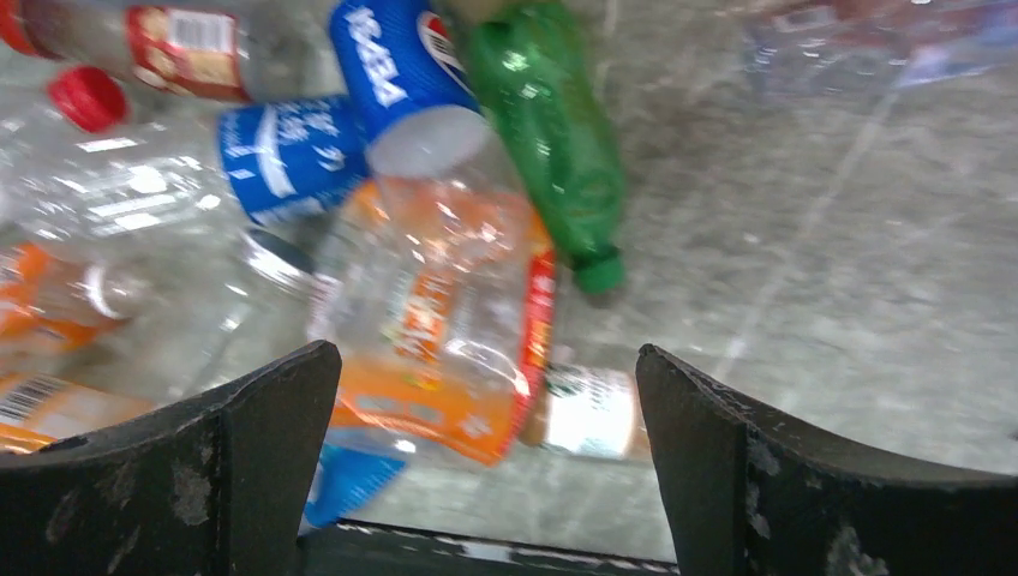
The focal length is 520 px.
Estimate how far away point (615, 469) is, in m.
0.34
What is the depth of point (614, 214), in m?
0.29
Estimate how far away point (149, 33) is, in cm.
25.8
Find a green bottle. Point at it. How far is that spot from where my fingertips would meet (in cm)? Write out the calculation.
Where the fingertips would meet: pixel (486, 352), depth ≈ 14.9 cm
Green bottle: pixel (525, 47), depth ≈ 26.0 cm
Forward = object depth − fingertip depth = 26.0 − 14.9 = 11.1 cm
Right of the fingertips ≈ 1.5 cm
Down from the fingertips ≈ -14.0 cm
Distance = √(forward² + right² + down²) = √(11.1² + 1.5² + (-14.0)²) = 17.9 cm
